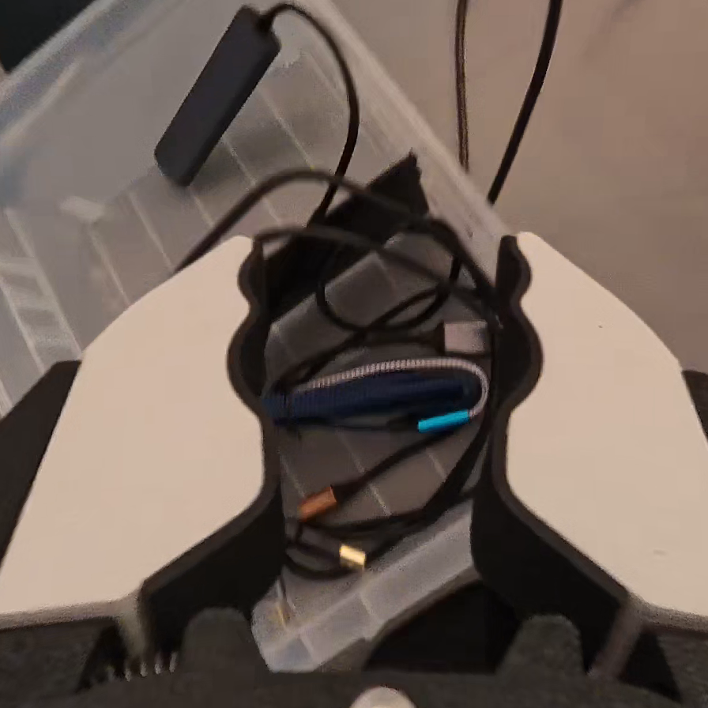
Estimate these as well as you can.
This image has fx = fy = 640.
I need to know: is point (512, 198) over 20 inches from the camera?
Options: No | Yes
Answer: No
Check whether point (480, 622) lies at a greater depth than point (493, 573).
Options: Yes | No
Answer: Yes
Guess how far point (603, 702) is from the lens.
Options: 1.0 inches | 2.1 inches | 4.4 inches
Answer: 2.1 inches
